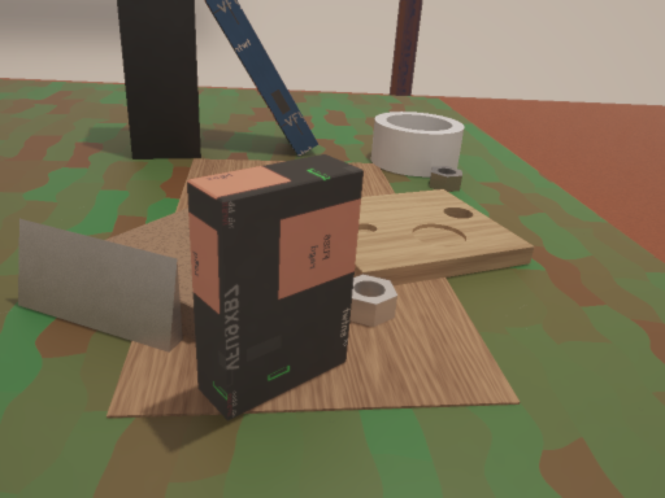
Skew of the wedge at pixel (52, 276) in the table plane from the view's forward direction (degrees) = 71
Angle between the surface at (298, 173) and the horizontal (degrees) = 0
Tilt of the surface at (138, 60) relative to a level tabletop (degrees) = 90
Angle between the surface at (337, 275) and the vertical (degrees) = 0
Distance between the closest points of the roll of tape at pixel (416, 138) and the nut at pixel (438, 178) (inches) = 0.4
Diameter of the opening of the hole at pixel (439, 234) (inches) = 1.7
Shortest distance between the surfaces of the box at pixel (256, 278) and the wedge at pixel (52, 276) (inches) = 1.5
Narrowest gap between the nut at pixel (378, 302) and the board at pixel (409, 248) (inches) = 0.3
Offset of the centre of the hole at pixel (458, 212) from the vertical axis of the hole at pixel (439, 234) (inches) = 2.2
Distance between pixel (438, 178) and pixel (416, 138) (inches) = 2.1
